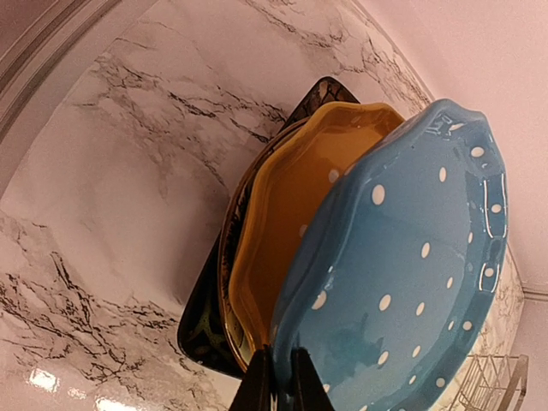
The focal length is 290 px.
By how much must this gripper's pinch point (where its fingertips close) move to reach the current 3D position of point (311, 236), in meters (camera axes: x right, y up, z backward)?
(0.008, 0.046, 0.011)

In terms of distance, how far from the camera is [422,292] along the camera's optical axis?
13.4cm

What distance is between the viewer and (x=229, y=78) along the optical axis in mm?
167

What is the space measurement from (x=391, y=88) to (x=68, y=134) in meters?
0.273

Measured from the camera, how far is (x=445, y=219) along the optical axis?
0.134 m

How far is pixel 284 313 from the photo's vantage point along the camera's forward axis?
77mm

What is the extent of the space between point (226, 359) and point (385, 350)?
0.082 metres

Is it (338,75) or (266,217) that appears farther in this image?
(338,75)

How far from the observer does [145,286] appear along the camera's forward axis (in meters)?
0.142

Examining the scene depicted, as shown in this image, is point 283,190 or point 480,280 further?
point 480,280

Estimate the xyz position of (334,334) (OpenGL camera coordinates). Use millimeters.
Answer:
(21, -47, -103)

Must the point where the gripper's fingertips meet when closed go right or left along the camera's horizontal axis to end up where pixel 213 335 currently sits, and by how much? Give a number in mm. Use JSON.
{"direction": "left", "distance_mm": 35}

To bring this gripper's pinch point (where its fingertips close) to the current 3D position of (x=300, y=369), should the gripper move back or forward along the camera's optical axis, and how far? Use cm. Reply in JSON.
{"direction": "back", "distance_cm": 1.7}

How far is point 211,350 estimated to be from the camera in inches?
5.28

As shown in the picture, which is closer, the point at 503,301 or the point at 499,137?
the point at 499,137

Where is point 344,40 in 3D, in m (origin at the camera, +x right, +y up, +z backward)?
(0.058, 0.152, -0.223)

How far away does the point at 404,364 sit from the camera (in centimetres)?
14.3

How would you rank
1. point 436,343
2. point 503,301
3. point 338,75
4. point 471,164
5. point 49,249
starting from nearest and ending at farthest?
point 49,249
point 471,164
point 436,343
point 338,75
point 503,301

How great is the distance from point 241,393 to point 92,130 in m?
0.141

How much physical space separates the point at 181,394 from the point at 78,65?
0.671 feet

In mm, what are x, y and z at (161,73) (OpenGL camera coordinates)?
(-68, 80, -145)

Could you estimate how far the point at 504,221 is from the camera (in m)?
0.159

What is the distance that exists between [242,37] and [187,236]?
13.6cm

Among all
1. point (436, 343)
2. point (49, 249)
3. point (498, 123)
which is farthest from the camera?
point (498, 123)

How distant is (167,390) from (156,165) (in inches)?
5.25

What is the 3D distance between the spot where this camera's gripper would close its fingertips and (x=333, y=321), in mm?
24

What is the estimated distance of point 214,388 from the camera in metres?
0.160
